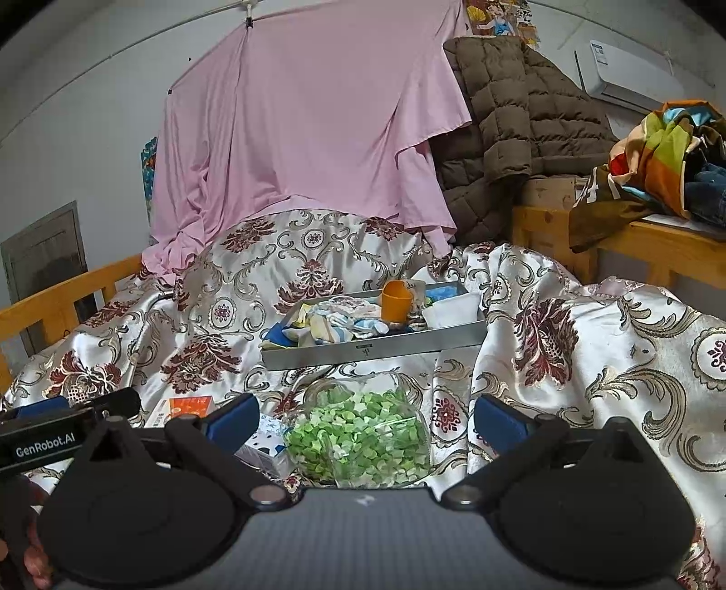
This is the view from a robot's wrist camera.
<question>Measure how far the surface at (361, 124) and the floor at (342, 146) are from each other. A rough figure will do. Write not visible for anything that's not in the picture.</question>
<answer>not visible</answer>
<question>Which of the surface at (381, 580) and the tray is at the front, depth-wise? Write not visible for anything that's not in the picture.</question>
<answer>The surface at (381, 580) is closer to the camera.</answer>
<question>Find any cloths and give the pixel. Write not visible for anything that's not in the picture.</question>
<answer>(336, 325)</answer>
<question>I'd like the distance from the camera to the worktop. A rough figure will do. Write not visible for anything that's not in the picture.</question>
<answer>not visible</answer>
